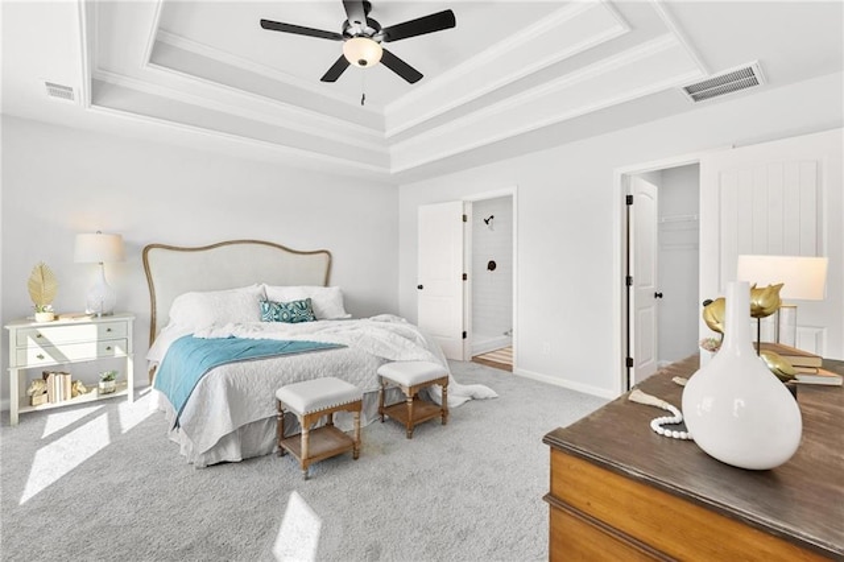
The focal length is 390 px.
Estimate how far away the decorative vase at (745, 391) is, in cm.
74.5
